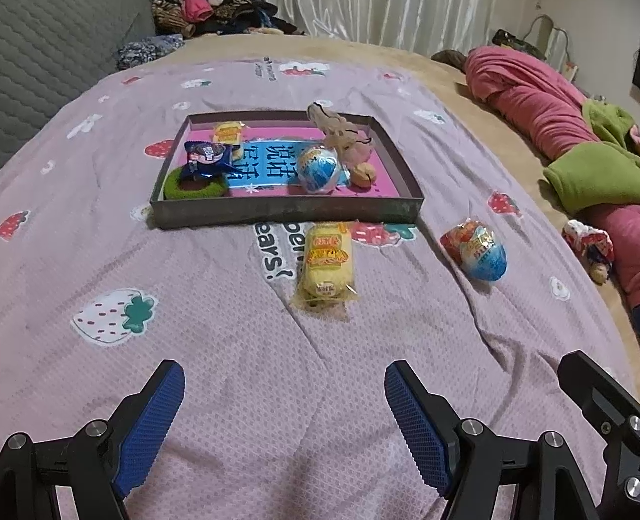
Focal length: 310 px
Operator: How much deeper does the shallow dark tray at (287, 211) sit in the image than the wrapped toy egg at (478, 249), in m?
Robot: 0.049 metres
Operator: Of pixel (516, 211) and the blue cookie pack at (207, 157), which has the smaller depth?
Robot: the blue cookie pack at (207, 157)
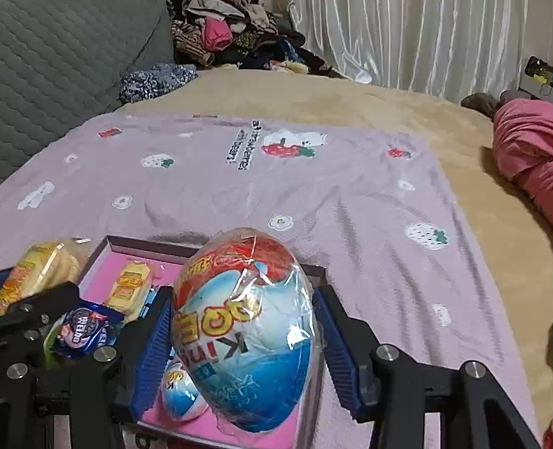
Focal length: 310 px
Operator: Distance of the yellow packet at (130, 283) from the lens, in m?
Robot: 0.339 metres
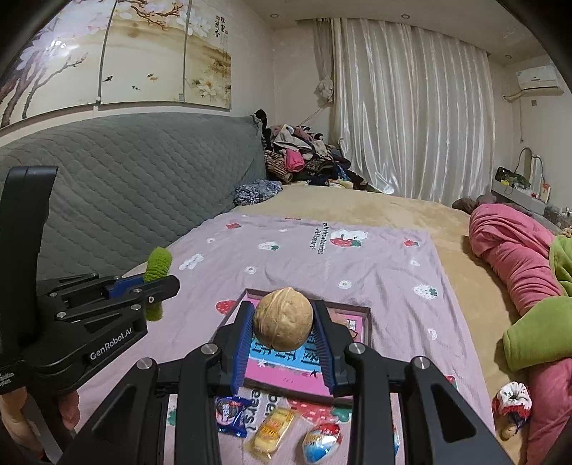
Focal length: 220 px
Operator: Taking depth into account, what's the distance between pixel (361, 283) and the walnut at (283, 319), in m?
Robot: 0.513 metres
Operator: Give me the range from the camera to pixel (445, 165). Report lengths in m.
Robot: 1.962 metres
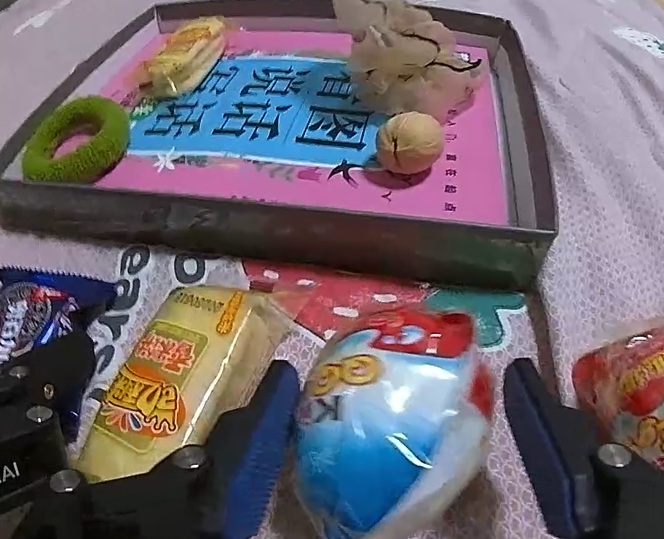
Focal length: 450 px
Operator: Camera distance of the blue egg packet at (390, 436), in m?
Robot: 0.087 metres
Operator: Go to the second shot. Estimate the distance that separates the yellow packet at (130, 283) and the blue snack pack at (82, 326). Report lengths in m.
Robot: 0.086 metres
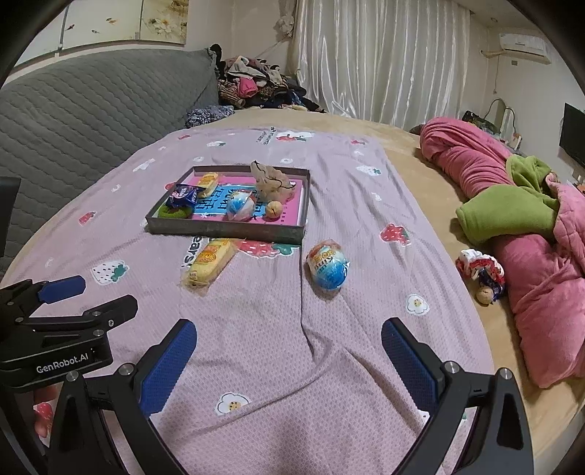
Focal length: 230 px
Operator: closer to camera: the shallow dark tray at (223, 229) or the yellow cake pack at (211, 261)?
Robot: the yellow cake pack
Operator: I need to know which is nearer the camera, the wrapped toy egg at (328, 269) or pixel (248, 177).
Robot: the wrapped toy egg at (328, 269)
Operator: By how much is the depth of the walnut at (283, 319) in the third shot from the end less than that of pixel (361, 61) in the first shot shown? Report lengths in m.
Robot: 0.867 metres
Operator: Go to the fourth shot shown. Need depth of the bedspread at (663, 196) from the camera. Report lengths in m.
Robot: 0.199 metres
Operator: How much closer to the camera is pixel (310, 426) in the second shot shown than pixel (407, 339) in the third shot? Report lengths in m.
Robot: 0.149 metres
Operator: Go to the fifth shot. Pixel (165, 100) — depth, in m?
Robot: 0.874 metres
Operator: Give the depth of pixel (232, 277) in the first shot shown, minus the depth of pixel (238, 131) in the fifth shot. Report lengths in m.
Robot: -0.567 metres
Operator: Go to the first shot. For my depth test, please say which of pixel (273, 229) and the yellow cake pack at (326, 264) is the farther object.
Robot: pixel (273, 229)
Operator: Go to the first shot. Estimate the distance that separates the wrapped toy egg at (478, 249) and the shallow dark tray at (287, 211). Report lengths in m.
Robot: 0.198 metres
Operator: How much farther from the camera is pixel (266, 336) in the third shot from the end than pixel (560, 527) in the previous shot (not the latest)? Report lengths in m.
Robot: 0.036 metres
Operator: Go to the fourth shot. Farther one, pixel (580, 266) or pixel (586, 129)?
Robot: pixel (586, 129)
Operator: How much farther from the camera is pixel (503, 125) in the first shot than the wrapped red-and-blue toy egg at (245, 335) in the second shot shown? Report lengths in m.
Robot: 0.643 metres
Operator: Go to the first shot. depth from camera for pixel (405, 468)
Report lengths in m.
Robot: 0.165 metres
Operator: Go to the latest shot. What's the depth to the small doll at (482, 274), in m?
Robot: 0.305 metres
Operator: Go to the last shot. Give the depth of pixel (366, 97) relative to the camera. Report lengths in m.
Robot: 1.977 metres
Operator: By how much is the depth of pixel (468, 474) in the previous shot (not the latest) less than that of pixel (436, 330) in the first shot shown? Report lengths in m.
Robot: 0.152 metres
